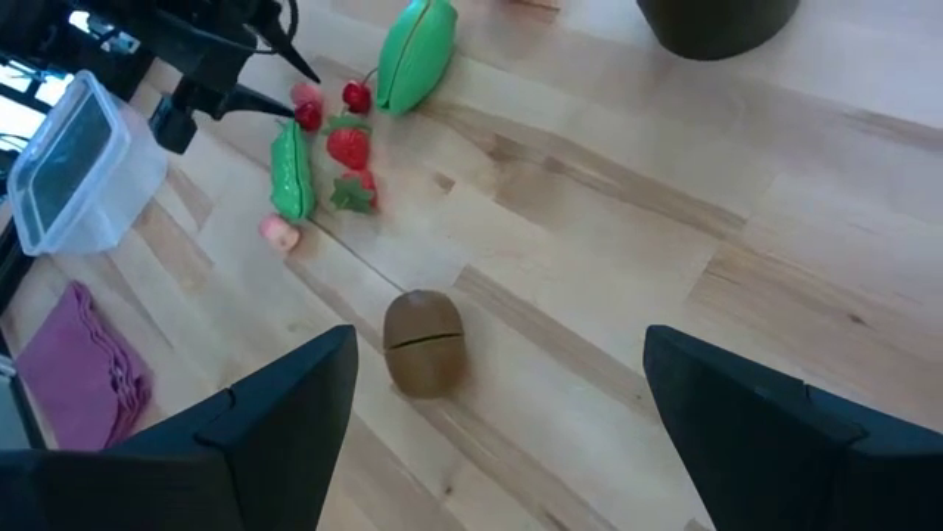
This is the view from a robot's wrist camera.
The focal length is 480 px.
Q1. Once the picture is rotated 180 degrees, which would have the larger top-origin y pixel value, the long green pod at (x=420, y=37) or the brown kiwi-like ball?
A1. the long green pod

Q2. In a sideways sweep starting at the far left edge of the camera view, does the gripper line up with the long green pod after or before its current spot?
A2. before

Q3. Which of the long green pod or the brown kiwi-like ball would a wiper moving upward from the image's bottom border reach sooner?
A3. the brown kiwi-like ball

